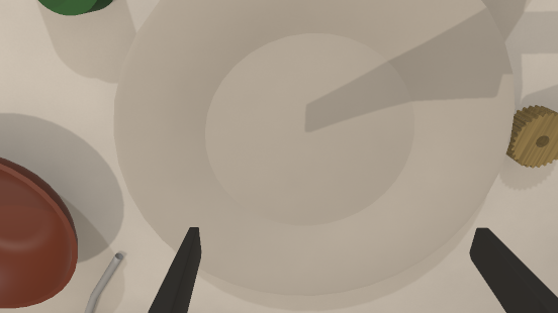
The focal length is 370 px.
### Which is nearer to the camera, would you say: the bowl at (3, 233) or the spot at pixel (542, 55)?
The spot at pixel (542, 55)

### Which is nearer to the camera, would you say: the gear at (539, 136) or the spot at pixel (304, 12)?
The spot at pixel (304, 12)

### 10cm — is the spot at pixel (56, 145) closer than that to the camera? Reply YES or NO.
NO

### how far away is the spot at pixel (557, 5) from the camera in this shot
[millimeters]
175mm

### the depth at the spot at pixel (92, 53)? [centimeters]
17.5cm

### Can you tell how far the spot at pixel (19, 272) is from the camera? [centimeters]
21.8cm

